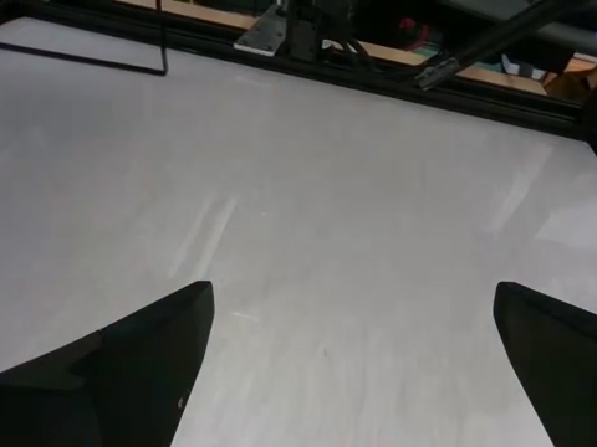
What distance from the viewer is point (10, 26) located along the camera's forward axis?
48.8 centimetres

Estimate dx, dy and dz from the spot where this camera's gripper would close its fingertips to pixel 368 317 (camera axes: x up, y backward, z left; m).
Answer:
(-0.040, -0.149, -0.031)

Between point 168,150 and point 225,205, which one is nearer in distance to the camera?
point 225,205

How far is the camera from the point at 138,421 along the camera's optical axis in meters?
0.073

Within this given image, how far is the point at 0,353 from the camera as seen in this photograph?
213mm

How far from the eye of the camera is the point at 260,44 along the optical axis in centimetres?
50.3

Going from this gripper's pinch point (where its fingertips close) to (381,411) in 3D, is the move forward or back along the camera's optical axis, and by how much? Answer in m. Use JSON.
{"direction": "forward", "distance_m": 0.106}

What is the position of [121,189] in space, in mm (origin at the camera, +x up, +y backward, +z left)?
(26, -314, 136)

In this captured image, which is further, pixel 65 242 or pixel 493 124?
pixel 493 124

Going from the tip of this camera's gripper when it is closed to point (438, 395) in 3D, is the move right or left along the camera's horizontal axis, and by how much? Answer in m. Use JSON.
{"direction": "right", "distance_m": 0.066}

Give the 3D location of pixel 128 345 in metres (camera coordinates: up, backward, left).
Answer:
(-0.021, -0.071, 0.029)

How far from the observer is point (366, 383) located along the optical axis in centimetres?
22.5

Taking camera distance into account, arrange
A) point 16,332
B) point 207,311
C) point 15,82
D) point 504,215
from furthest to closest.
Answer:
point 15,82 → point 504,215 → point 16,332 → point 207,311

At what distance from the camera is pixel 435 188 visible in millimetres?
369

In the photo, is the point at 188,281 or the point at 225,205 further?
the point at 225,205

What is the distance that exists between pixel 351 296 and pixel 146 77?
0.339 metres

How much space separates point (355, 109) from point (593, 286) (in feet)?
0.945

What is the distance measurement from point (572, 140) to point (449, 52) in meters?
0.190

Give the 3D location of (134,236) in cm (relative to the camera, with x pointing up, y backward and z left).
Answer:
(-0.9, -28.1, 11.2)

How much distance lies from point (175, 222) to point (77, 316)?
3.56 inches

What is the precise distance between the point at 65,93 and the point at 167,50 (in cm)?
14.8

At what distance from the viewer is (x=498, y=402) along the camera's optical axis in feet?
0.741

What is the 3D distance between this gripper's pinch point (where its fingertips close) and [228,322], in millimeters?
151

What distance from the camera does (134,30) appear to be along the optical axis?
509 millimetres

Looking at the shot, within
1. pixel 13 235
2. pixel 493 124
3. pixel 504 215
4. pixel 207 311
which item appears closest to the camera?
pixel 207 311

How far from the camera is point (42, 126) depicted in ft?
1.178

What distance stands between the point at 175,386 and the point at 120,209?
9.45 inches
